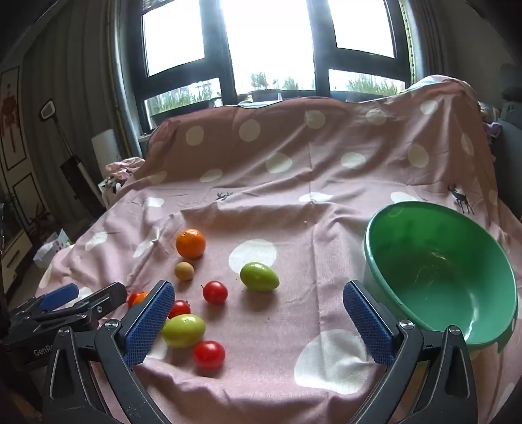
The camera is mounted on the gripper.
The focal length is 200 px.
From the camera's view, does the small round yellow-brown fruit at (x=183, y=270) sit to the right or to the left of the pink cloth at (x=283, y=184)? Left.
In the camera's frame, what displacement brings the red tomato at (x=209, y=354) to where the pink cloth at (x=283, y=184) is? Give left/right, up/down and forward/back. 9.7 centimetres right, 20.2 centimetres up and 28.2 centimetres forward.
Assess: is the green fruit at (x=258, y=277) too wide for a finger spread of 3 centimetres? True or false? True.
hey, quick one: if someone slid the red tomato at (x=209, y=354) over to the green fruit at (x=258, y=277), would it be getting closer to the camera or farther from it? Farther.
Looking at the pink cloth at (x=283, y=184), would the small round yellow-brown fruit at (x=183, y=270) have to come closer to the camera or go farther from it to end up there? Farther.
